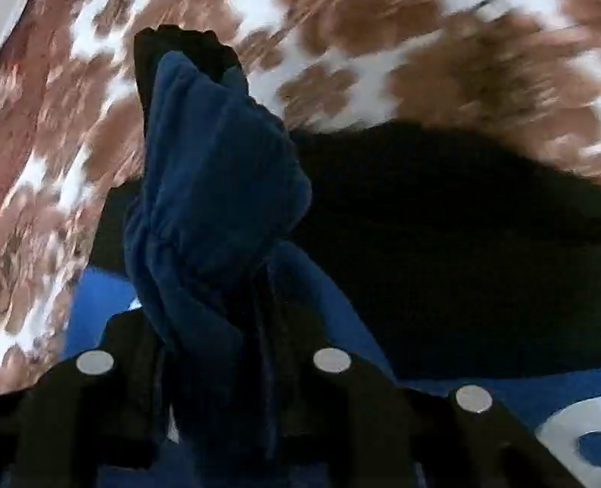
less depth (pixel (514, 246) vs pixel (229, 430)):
pixel (229, 430)
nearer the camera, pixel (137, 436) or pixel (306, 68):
pixel (137, 436)
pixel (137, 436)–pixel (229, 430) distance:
3 centimetres
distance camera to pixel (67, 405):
7 centimetres
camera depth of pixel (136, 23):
61 centimetres
